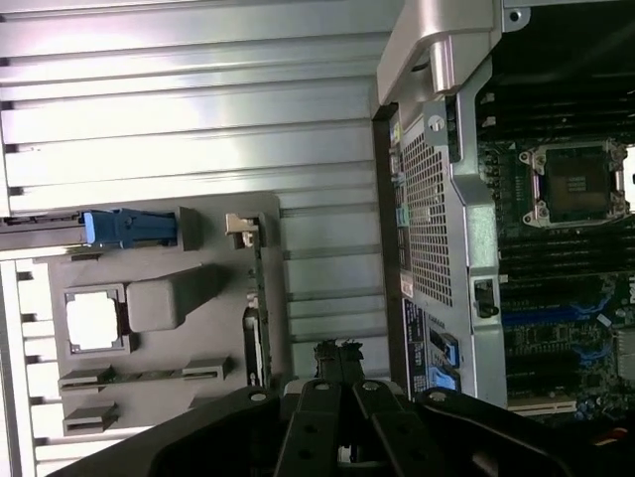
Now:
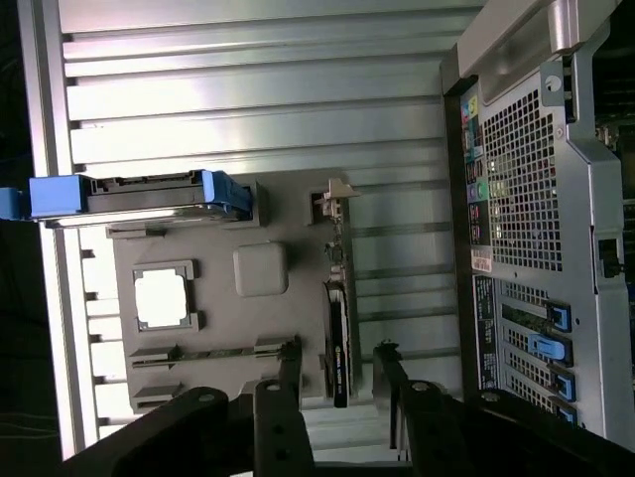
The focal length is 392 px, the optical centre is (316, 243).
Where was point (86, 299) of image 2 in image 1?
[23, 321]
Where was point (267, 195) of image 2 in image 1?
[199, 218]
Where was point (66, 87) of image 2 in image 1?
[2, 111]
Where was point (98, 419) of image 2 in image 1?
[35, 439]
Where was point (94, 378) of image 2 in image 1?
[31, 398]
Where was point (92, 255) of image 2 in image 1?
[30, 277]
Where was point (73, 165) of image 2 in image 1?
[9, 188]
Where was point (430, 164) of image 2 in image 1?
[364, 187]
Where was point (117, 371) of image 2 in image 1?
[53, 392]
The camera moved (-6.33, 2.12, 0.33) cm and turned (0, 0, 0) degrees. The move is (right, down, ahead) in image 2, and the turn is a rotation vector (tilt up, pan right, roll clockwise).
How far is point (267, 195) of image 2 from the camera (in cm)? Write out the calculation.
Same point in image 1: (199, 218)
Lens distortion: small
Without the rotation = (199, 218) rotated by (0, 0, 0) degrees = (199, 218)
Shift in x = 199 - 267 = -68 px
Pixels from centre = 199 - 316 = -117 px
Depth = (focal length · move right - pixels from centre · move ahead) / shift = (392 · (-6.33) - (-117) · 0.33) / (-68) = (-2481.36 - (-38.61)) / (-68) = -2442.75 / (-68) = 35.9 cm
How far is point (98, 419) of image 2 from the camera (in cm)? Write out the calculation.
Same point in image 1: (35, 439)
Lens distortion: small
Without the rotation = (35, 439) rotated by (0, 0, 0) degrees = (35, 439)
Shift in x = 35 - 98 = -63 px
Pixels from centre = 35 - 316 = -281 px
Depth = (focal length · move right - pixels from centre · move ahead) / shift = (392 · (-6.33) - (-281) · 0.33) / (-63) = (-2481.36 - (-92.73)) / (-63) = -2388.63 / (-63) = 37.9 cm
